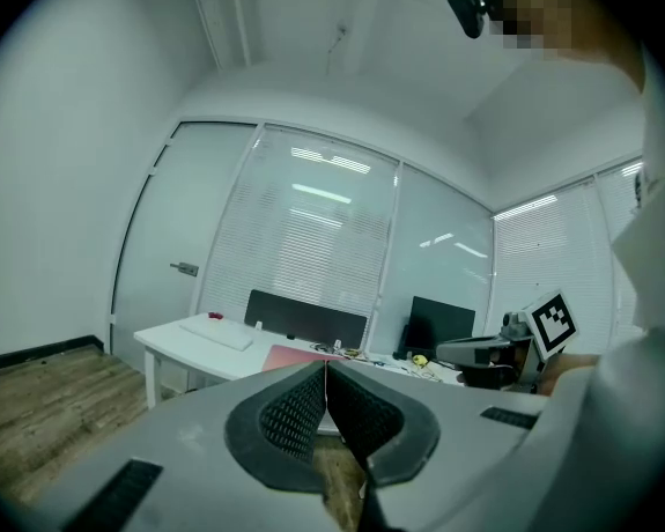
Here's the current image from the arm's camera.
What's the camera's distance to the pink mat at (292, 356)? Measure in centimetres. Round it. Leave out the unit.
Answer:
77
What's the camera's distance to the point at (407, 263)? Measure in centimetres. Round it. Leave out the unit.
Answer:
129
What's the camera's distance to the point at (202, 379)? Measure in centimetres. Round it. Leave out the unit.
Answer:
90
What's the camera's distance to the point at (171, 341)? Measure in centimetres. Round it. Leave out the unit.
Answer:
49
